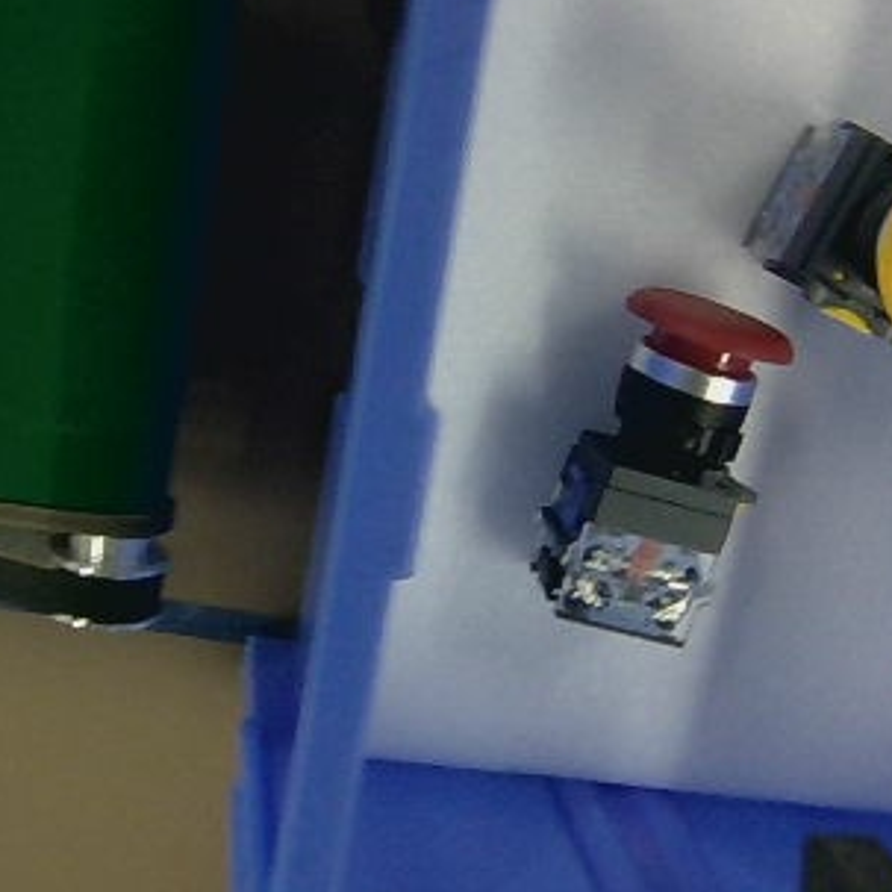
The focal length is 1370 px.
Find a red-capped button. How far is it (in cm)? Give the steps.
Position in the image: (702, 334)
Edge pixels: (628, 304), (778, 364)
Size in the image = sqrt((778 - 628)^2 + (364 - 304)^2) = 162 px
True size ≈ 3.6 cm
Depth = focal length * true size / size in the image = 1370 * 3.6 / 162 = 30.4 cm
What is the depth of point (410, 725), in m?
0.355
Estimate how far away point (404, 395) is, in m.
0.222
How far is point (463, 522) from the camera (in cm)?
34.2
